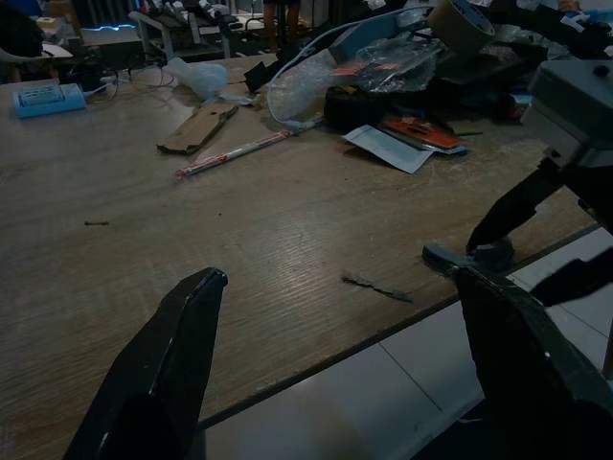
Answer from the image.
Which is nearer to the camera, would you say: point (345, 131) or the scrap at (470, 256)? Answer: The scrap at (470, 256)
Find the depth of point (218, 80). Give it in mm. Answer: 533 mm
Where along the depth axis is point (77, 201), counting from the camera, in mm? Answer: 309 mm
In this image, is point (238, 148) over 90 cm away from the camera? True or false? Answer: False
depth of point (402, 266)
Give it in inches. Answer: 10 in
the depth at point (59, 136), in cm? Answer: 42 cm
